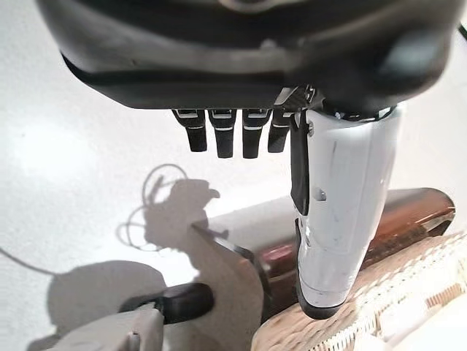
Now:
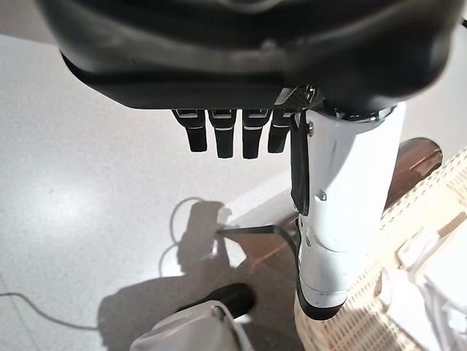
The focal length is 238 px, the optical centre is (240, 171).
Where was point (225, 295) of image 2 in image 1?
[182, 294]
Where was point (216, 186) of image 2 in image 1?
[203, 177]
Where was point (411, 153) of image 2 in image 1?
[420, 204]
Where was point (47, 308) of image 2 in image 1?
out of view
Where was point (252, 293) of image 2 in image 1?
[213, 298]
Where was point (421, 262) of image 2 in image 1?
[402, 336]
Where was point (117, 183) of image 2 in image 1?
[98, 146]
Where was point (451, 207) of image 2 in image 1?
[449, 276]
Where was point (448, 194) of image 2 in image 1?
[450, 262]
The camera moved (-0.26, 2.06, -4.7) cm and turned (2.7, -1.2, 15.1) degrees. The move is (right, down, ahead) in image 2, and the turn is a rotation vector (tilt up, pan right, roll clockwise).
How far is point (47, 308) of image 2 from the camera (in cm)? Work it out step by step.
In image 1: out of view, so can't triangulate
Estimated depth: about 46.9 cm
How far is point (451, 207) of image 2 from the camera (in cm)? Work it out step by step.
In image 1: (449, 276)
Lens distortion: small
Without the rotation = (449, 276) rotated by (-2.7, 1.2, -15.1) degrees = (484, 230)
Disparity in x = 484 - 451 = 33 px
Pixels from centre = 484 - 240 = 244 px
Depth = (focal length * move right - pixels from centre * move ahead) / disparity = (238 * (-0.26) - 244 * (-4.7)) / 33 = (-61.88 - (-1146.8)) / 33 = 1084.92 / 33 = 32.9 cm
